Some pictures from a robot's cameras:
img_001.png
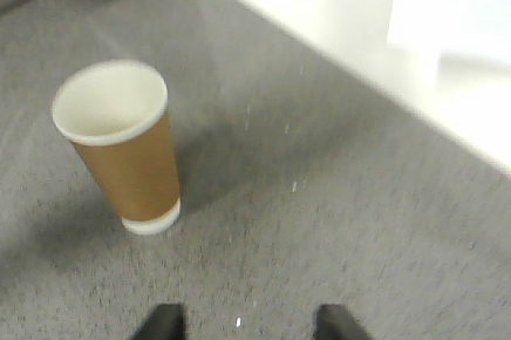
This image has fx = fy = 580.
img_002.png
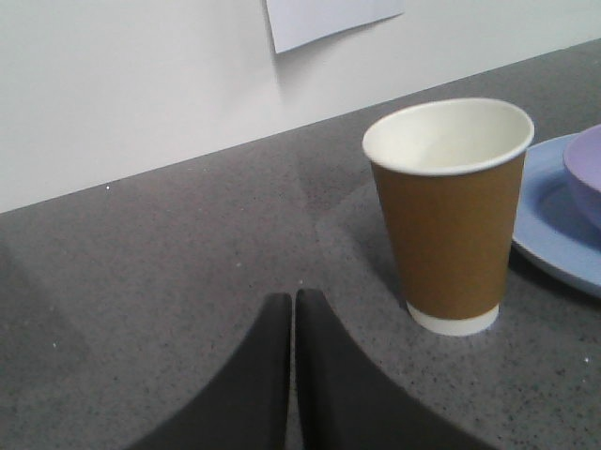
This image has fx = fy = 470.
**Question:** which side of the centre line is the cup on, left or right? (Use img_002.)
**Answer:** right

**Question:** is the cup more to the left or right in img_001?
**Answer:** left

